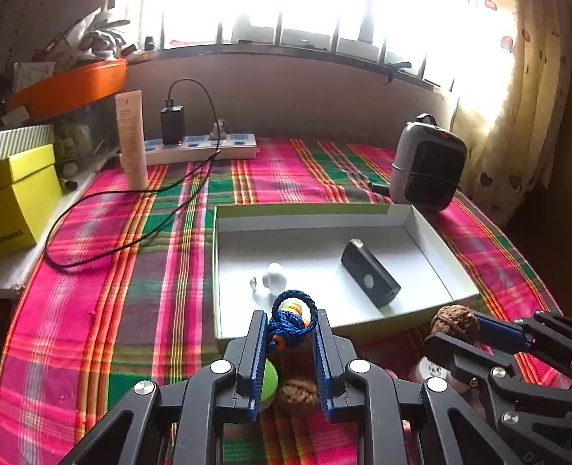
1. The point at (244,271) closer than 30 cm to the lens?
Yes
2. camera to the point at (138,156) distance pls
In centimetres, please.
Its depth is about 29.9 cm.
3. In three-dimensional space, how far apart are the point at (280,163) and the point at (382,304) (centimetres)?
About 30.7 cm, straight-line.
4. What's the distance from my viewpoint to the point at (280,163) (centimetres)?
Roughly 43.4 cm.
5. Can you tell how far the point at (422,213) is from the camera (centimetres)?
Roughly 35.9 cm from the viewpoint.
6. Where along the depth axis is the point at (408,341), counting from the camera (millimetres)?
About 186 mm from the camera.
